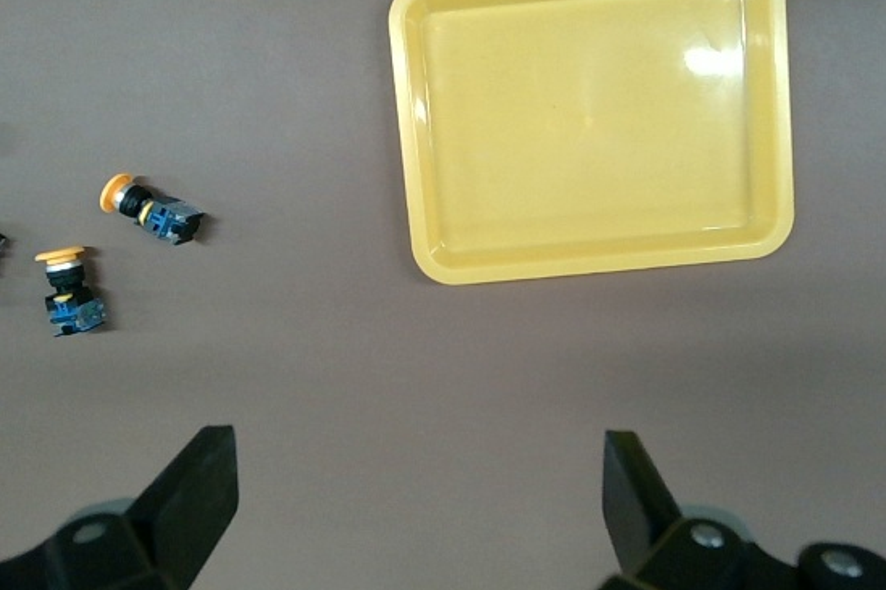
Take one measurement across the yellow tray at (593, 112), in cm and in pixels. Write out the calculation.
Real span: about 33.6 cm
Edge pixels: (400, 135), (790, 98)
Span in the image = sqrt((790 - 400)^2 + (135 - 98)^2) = 392 px
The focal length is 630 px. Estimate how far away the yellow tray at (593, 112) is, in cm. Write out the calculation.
Depth = focal length * real span / span in the image = 630 * 33.6 / 392 = 54.0 cm
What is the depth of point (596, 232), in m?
0.570
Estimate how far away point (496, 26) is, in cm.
55.2
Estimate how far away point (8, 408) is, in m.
0.607
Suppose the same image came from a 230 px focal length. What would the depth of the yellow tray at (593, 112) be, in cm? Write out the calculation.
Depth = focal length * real span / span in the image = 230 * 33.6 / 392 = 19.7 cm
